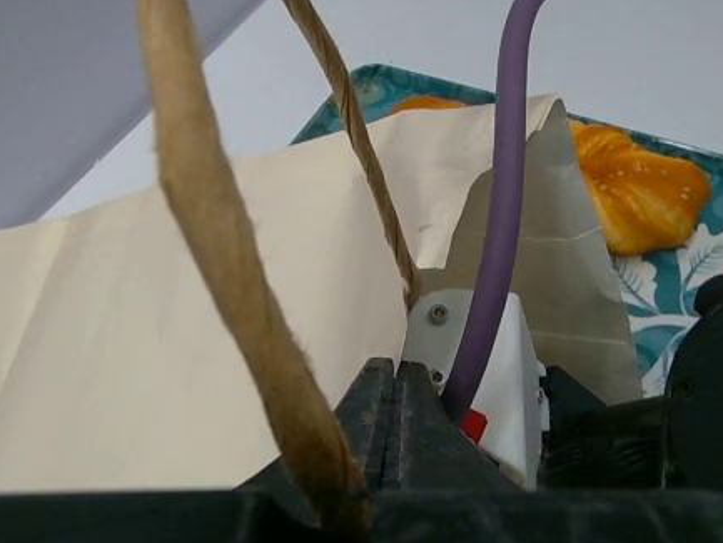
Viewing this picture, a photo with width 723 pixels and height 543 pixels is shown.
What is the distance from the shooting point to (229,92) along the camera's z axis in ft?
1.950

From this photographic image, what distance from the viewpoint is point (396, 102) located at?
53.9cm

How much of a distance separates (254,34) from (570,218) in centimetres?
49.6

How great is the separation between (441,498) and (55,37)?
570 mm

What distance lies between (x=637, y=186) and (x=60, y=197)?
0.451m

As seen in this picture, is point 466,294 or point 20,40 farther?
point 20,40

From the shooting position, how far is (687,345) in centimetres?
13.5

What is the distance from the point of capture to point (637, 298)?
395 mm

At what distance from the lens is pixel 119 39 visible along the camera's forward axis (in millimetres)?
562

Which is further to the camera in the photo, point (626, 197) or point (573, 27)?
point (573, 27)

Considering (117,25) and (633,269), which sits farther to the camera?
(117,25)

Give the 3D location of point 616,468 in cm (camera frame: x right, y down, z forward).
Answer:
(8.2, 6.3, 19.9)

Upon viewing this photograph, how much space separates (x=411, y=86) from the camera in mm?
542

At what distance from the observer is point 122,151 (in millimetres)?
579

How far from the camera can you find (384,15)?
2.005ft

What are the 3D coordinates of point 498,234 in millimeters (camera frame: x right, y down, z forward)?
(31, -8, 147)

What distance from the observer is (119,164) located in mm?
571

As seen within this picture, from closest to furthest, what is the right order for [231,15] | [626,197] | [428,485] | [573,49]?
[428,485] < [626,197] < [573,49] < [231,15]

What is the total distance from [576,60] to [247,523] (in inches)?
21.91

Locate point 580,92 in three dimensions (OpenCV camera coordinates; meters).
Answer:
(0.173, -0.141, 0.507)

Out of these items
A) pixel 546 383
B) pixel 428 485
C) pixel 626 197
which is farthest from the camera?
pixel 626 197

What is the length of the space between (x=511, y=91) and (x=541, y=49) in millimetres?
427

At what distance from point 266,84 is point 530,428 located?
1.594 ft
